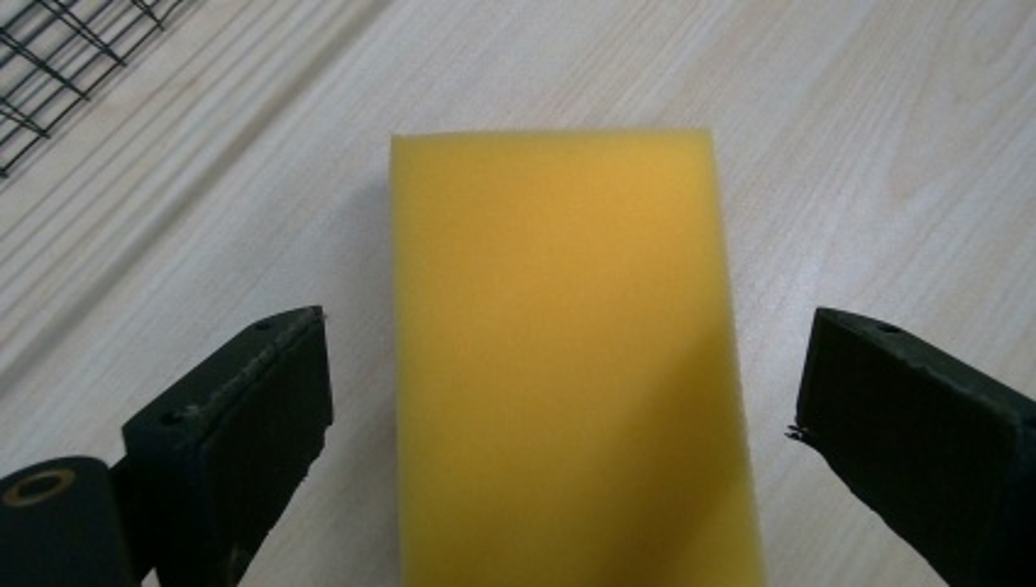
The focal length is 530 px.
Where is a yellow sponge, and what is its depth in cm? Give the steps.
Location: (577, 480)
Edge pixels: (399, 365), (734, 356)
Size in pixels = √((734 − 399)² + (365 − 356)²) = 335 px
Real size ≈ 6.8 cm
Depth = focal length × real size ÷ size in pixels = 530 × 6.8 ÷ 335 = 10.8 cm
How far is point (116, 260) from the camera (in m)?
0.131
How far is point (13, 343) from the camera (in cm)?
12.7
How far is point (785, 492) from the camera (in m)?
0.137
